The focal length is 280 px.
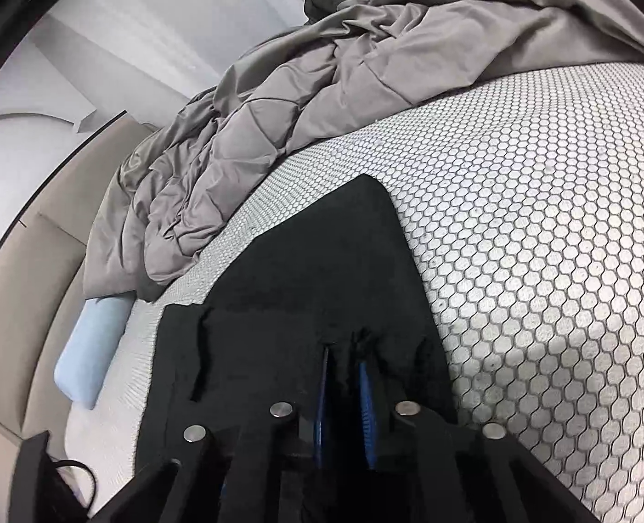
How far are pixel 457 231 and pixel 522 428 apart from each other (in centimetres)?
12.5

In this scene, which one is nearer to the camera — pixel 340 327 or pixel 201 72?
pixel 340 327

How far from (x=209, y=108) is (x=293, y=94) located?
340 millimetres

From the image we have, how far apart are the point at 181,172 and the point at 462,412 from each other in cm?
73.2

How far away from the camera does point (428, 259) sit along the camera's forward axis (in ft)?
0.57

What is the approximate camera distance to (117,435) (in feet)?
1.17

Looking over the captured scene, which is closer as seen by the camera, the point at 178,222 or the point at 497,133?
the point at 497,133

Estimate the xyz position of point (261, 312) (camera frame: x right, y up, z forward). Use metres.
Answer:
(-0.045, -0.037, 0.206)

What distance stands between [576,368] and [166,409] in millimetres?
311

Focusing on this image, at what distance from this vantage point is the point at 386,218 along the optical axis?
0.19m

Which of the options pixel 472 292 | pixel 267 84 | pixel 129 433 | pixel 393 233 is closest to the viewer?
pixel 472 292

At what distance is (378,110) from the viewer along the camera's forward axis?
1.094 feet

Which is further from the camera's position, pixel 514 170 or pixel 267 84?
pixel 267 84

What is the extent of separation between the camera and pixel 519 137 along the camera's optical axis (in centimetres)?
17.3

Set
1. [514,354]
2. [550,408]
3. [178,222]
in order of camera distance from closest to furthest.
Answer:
1. [550,408]
2. [514,354]
3. [178,222]

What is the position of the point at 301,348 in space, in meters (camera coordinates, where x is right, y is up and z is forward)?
(-0.013, -0.053, 0.169)

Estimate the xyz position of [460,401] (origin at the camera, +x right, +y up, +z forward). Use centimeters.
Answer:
(6.5, -6.6, 11.2)

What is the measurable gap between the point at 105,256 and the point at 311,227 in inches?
31.68

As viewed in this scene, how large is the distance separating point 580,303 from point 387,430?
114mm

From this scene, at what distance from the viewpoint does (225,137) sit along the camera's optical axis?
0.48 meters

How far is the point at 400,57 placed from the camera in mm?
285

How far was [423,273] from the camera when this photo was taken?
170mm

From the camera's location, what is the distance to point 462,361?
0.12m
